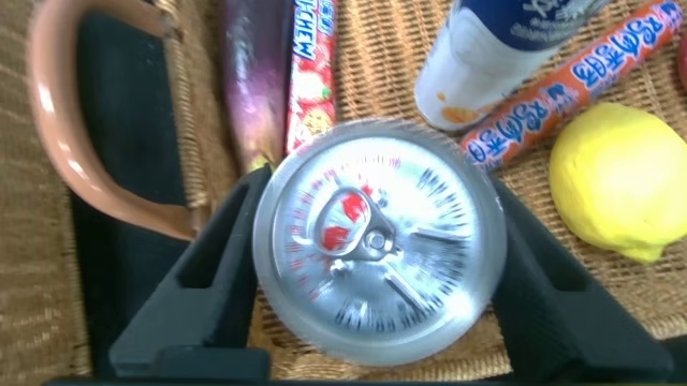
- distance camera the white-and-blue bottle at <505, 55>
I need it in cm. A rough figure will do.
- 14 centimeters.
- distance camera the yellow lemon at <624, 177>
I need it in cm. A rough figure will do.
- 18 centimeters.
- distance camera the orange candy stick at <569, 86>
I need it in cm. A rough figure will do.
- 21 centimeters.
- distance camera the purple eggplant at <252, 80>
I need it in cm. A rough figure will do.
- 21 centimeters.
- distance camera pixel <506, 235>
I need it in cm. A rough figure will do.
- 9 centimeters.
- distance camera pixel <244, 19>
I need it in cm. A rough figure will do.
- 22 centimeters.
